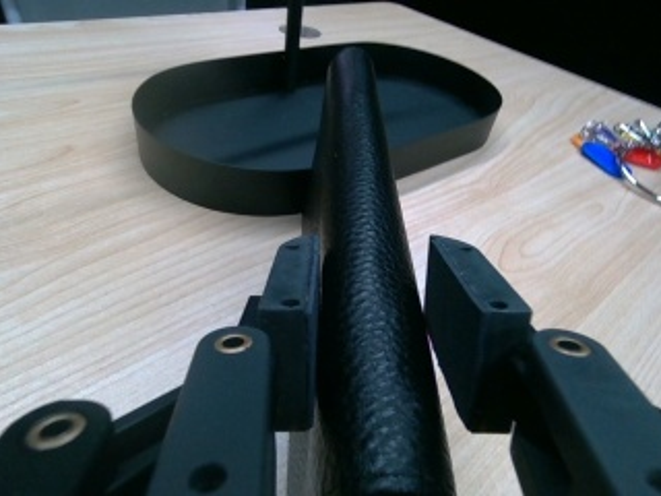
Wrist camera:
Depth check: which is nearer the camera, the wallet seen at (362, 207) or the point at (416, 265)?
It looks like the wallet seen at (362, 207) is nearer.
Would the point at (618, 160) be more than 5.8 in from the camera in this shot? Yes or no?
yes
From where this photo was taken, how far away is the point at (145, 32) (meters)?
It's roughly 0.446 m from the lens.
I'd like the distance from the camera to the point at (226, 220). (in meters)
Close to 0.246 m.
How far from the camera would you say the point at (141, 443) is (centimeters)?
6.3 cm or so.
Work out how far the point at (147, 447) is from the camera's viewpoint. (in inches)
Somewhere near 2.5 in.
